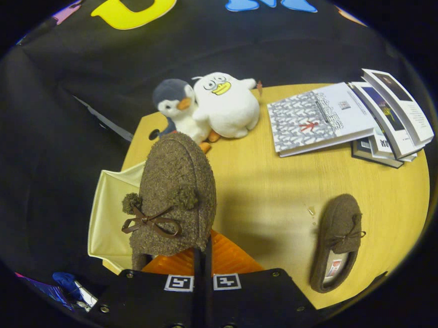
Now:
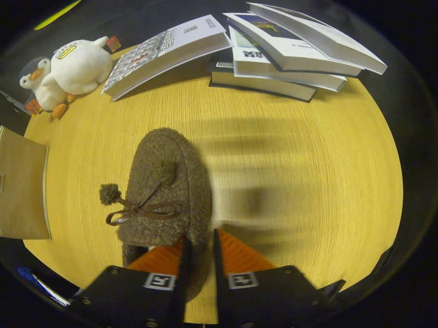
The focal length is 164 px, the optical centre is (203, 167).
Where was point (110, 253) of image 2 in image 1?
hidden
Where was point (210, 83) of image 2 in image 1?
[352, 154]
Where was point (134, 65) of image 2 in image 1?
[308, 132]
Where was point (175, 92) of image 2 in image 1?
[334, 159]
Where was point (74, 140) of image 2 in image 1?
[239, 185]
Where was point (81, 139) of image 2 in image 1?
[250, 186]
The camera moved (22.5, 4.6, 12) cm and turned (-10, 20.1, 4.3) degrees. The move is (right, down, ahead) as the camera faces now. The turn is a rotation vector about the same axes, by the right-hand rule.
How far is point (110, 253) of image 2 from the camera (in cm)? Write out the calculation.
Match in image 1: hidden, so can't triangulate
Depth by eye ≈ 20.3 cm
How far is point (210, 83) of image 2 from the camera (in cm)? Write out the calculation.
Match in image 1: (352, 154)
Lens distortion: too large to triangulate
Depth by eye ≈ 23.0 cm
